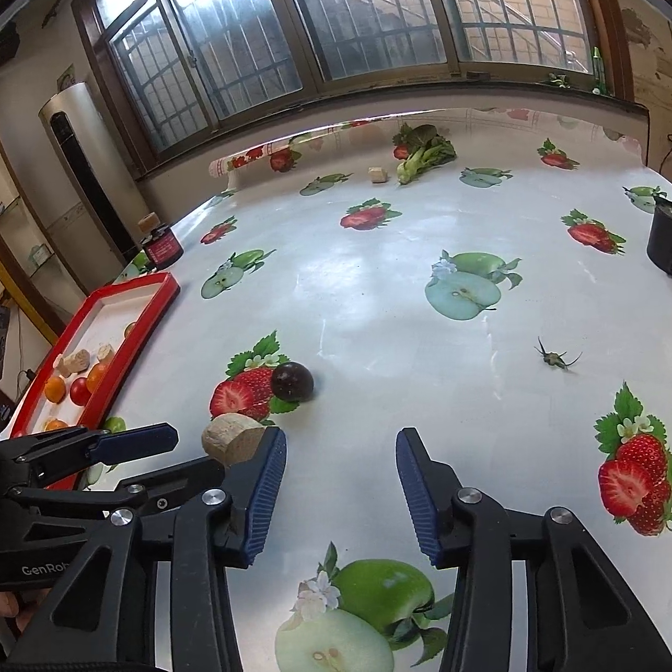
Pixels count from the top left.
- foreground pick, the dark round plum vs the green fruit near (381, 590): The green fruit
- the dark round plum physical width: 3 cm
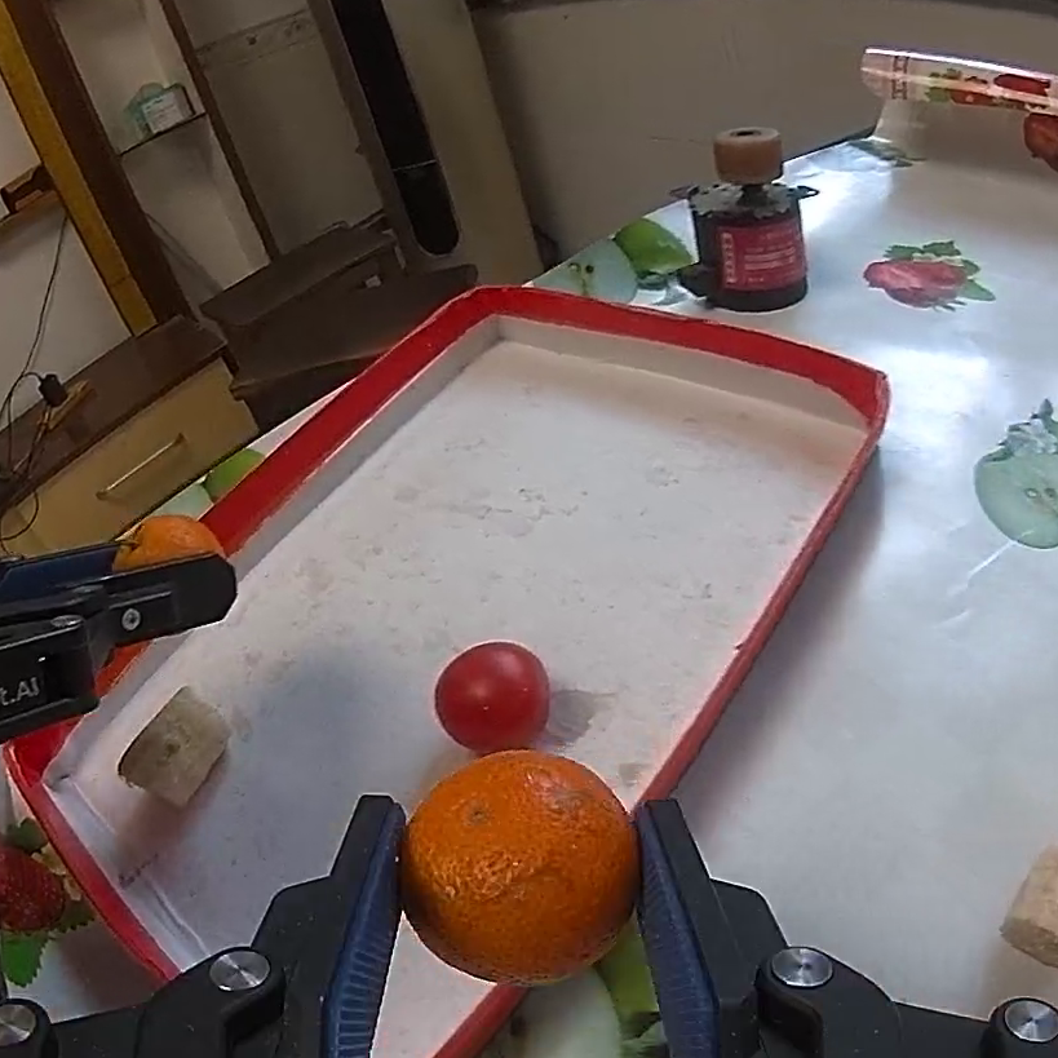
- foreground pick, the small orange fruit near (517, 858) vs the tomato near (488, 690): The small orange fruit
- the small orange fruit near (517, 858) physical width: 3 cm
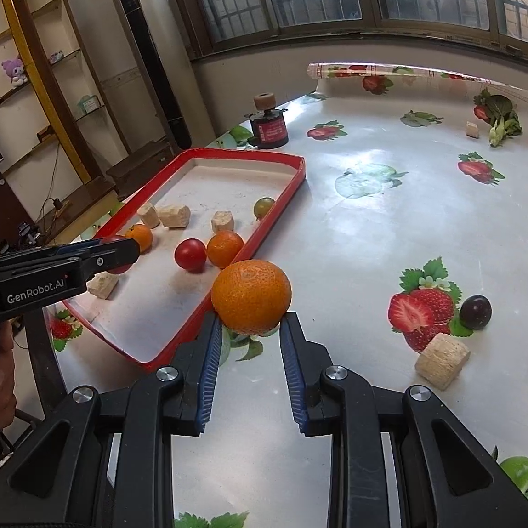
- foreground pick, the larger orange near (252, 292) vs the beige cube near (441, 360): The larger orange
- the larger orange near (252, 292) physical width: 3 cm
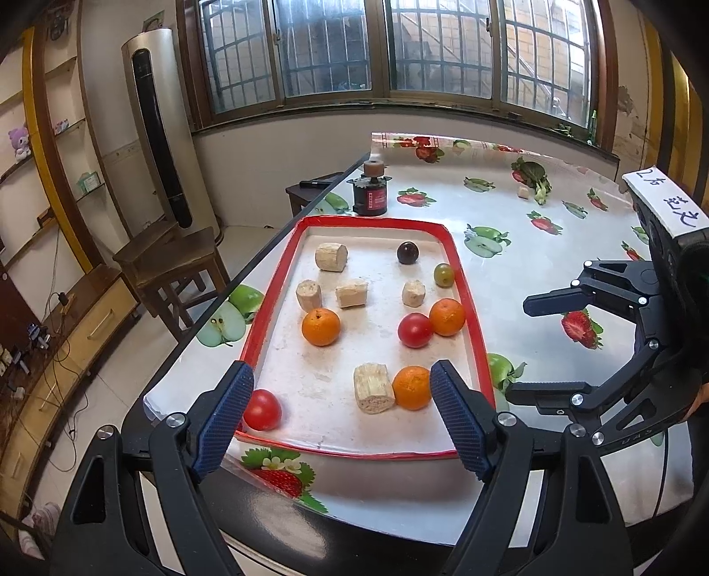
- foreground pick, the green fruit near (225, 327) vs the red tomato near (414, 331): The red tomato
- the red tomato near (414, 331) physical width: 3 cm
